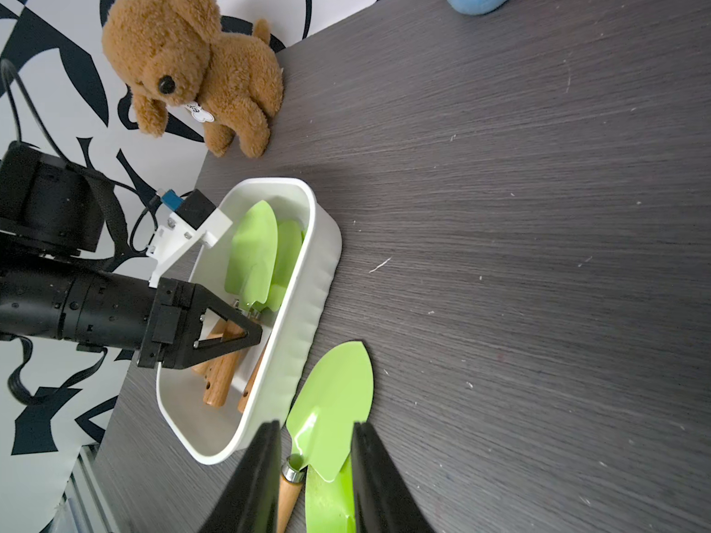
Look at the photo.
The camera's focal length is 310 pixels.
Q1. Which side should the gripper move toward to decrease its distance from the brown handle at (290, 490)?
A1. left

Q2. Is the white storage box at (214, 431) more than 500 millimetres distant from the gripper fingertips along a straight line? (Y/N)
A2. N

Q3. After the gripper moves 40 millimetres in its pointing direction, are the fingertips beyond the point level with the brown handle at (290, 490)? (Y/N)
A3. N

